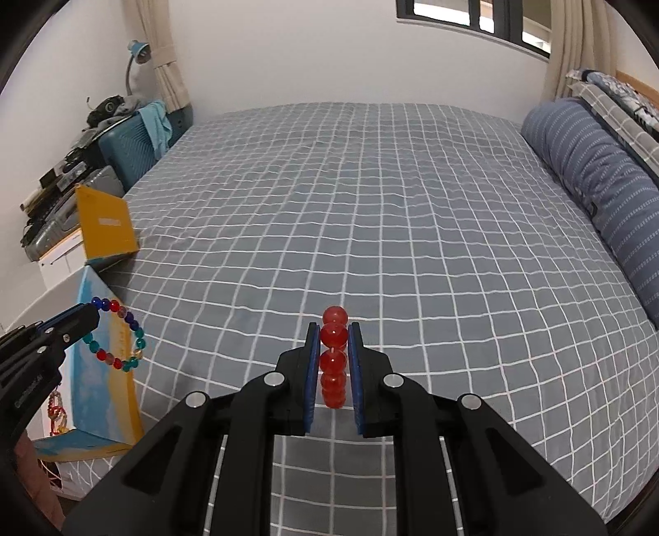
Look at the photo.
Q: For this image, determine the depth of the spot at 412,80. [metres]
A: It's roughly 0.773 metres from the lens.
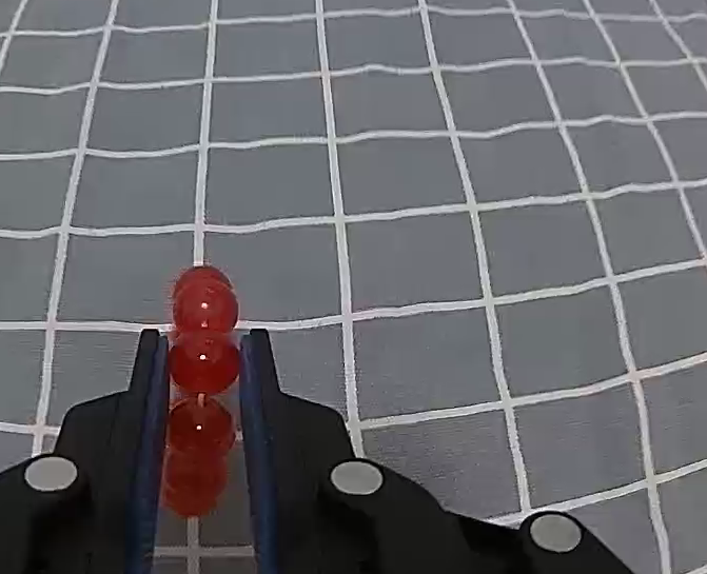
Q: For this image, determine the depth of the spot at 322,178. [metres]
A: It's roughly 0.238 metres from the lens.
